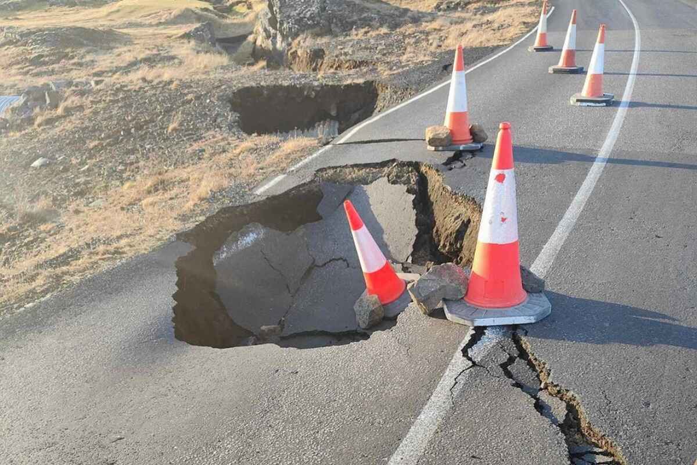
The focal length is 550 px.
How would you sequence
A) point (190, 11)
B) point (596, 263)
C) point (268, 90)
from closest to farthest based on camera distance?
point (596, 263) → point (268, 90) → point (190, 11)

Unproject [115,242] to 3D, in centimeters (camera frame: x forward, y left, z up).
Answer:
(600, 254, -10)

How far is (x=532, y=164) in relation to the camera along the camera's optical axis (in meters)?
6.44

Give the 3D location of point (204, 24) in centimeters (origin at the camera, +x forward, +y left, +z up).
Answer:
(2848, 745, 1077)

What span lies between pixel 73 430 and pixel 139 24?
36.0 m

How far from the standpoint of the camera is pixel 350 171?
271 inches

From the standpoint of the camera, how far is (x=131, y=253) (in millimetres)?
5566

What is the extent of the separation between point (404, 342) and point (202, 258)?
8.99 ft

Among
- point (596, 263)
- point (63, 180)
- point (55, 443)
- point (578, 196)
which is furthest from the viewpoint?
point (63, 180)

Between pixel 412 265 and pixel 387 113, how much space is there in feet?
15.9

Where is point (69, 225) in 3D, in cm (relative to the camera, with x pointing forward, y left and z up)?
(789, 401, 10)

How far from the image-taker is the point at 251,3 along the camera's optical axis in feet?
151

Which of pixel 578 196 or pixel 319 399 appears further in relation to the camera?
pixel 578 196

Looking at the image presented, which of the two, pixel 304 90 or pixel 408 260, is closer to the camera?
pixel 408 260

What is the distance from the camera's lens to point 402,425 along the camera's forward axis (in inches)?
114

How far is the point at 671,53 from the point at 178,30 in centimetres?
2568

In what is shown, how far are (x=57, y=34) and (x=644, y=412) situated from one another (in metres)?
26.9

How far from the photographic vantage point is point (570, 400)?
9.78ft

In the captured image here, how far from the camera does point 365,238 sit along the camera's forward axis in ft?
14.4

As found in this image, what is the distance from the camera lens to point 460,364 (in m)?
3.32

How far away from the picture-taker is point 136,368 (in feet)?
12.6

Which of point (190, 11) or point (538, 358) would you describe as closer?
point (538, 358)

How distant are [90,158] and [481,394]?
34.9 feet
